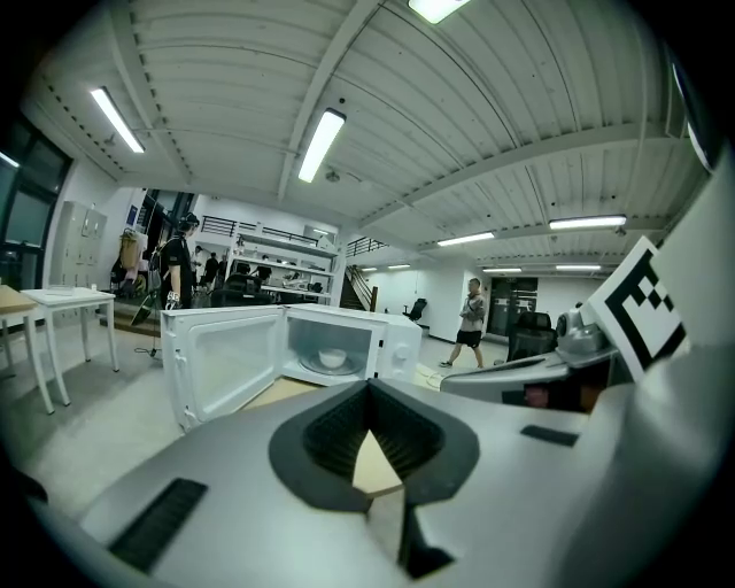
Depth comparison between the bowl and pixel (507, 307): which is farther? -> Pixel (507, 307).
